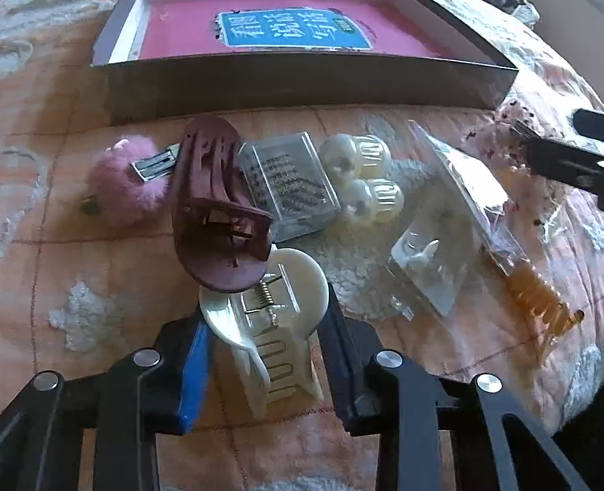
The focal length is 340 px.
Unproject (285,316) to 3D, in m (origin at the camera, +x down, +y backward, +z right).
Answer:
(0.022, -0.102, -0.005)

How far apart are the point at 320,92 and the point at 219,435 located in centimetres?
18.1

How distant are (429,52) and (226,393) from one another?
0.310m

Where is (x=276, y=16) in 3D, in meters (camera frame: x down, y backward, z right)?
(-0.202, -0.253, -0.018)

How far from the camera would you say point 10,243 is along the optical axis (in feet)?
0.384

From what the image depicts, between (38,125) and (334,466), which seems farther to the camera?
(38,125)

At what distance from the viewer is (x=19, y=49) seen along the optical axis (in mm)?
196

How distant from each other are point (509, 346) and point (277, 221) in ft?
0.420

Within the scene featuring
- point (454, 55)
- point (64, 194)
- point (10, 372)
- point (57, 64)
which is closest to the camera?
point (10, 372)

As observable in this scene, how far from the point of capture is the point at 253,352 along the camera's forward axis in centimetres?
10.0

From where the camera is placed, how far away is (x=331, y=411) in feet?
0.389

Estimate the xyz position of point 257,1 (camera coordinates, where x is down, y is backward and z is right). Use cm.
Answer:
(-24.3, -27.6, -3.9)

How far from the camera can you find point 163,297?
0.411 feet

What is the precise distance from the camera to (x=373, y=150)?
5.82 inches

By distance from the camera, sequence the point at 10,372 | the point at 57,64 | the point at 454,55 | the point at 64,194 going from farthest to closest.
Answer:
1. the point at 454,55
2. the point at 57,64
3. the point at 64,194
4. the point at 10,372

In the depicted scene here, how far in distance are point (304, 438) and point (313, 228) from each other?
8.4cm

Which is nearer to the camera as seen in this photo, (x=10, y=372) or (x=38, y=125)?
(x=10, y=372)

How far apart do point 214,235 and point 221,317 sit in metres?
0.025

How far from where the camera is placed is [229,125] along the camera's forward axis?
157mm

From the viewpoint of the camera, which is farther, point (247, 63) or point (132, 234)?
point (247, 63)

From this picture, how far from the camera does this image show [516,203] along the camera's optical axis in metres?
0.161

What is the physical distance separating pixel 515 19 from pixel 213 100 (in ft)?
2.142

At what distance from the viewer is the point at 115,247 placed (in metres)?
0.130
